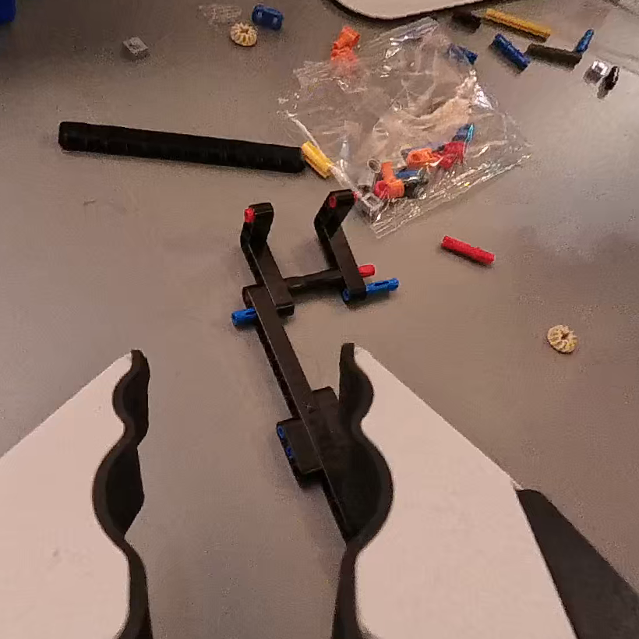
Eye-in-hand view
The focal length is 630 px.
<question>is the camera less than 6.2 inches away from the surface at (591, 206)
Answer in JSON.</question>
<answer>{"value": false}</answer>
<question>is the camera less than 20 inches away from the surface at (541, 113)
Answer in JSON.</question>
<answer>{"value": true}</answer>
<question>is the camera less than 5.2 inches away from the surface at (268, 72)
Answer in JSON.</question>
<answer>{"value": false}</answer>
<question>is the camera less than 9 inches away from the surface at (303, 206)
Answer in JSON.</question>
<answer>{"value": false}</answer>
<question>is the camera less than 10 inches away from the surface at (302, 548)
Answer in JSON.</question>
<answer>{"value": true}</answer>
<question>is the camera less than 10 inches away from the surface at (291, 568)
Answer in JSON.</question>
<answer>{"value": true}</answer>
